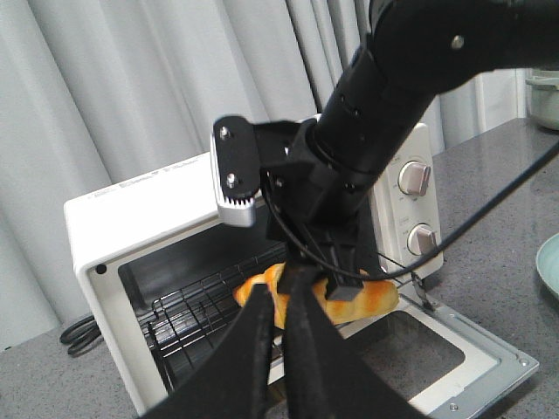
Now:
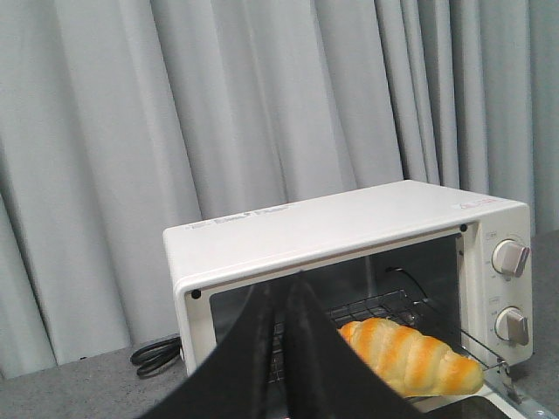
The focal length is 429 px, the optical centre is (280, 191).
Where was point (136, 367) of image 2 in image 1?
[67, 347]
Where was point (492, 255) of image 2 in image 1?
[398, 178]
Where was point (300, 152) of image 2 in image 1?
[207, 98]
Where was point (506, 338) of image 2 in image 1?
[418, 253]
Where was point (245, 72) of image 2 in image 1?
[131, 15]
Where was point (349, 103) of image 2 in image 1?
[252, 39]
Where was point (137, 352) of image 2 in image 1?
[66, 331]
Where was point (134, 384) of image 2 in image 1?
[66, 364]
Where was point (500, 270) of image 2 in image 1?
[406, 191]
